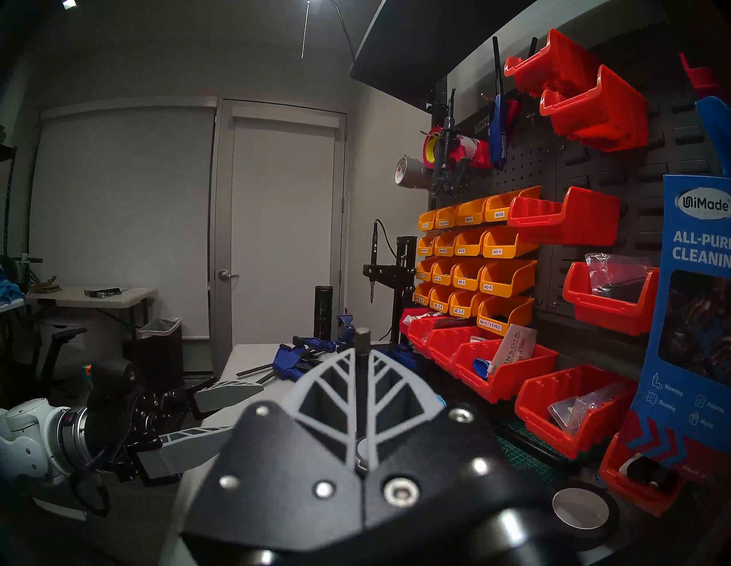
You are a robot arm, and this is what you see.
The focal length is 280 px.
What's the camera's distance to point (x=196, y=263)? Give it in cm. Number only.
218.5
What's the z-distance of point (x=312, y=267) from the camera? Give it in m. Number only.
2.442
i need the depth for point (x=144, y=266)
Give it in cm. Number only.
206.9
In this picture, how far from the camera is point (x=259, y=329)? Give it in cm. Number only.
236.8
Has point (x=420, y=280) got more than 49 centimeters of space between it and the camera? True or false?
True
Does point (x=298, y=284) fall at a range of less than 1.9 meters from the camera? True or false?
False
